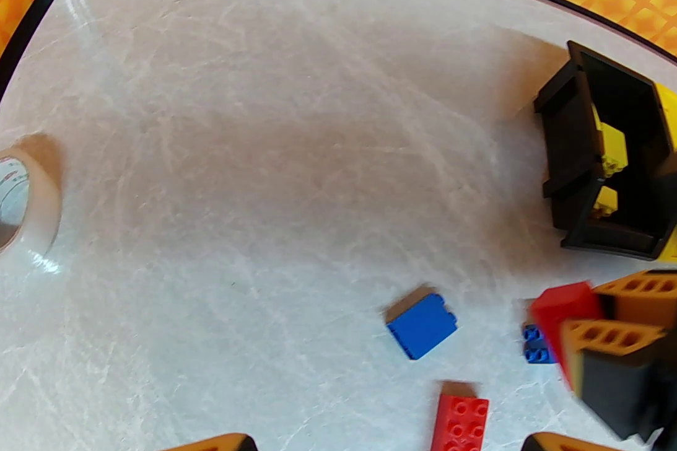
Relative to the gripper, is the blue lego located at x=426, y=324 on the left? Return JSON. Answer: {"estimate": false}
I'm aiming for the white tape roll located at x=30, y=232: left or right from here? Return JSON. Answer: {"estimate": "left"}
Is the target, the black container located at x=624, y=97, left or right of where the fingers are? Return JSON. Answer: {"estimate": "right"}
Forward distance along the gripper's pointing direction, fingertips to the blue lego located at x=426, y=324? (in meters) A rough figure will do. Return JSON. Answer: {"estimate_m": 0.16}
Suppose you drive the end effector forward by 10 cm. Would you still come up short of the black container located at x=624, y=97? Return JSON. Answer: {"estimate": true}
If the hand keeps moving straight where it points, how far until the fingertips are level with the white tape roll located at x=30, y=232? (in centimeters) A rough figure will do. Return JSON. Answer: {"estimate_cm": 14}
